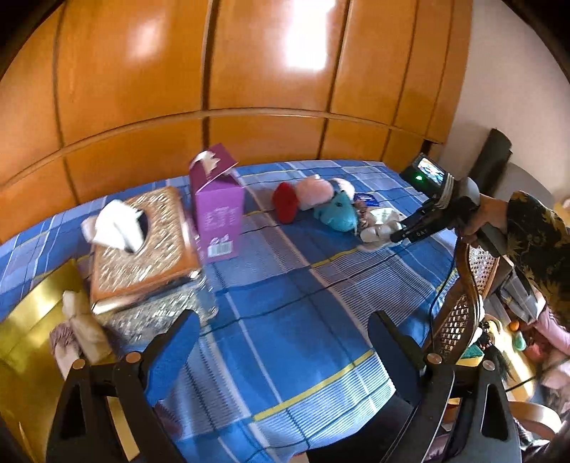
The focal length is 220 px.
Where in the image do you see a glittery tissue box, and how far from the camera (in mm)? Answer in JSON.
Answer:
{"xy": [146, 246], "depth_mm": 179}

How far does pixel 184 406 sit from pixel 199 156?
307mm

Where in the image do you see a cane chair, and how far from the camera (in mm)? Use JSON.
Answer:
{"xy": [463, 306], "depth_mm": 227}

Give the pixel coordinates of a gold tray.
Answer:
[32, 309]

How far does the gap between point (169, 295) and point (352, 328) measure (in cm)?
21.8

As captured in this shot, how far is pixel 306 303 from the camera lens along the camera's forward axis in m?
0.281

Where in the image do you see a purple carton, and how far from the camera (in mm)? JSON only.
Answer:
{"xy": [217, 211], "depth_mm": 258}

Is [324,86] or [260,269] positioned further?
[324,86]

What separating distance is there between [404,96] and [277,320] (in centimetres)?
102.8

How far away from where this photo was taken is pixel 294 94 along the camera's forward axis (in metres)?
0.516

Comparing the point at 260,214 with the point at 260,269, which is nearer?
the point at 260,269

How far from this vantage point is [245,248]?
0.346 m

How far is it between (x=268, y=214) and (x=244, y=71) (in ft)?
1.248

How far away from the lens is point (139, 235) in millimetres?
180

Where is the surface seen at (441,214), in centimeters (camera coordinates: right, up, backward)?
(22.4, 4.8, -24.8)

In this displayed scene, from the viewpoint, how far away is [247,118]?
51.0 cm

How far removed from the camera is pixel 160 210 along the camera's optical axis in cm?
21.6

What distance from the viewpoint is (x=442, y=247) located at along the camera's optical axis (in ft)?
1.408

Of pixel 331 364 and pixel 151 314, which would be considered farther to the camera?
pixel 331 364

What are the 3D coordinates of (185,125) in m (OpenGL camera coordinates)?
(-0.241, 0.302, -0.438)

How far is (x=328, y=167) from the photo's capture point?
2.157 ft
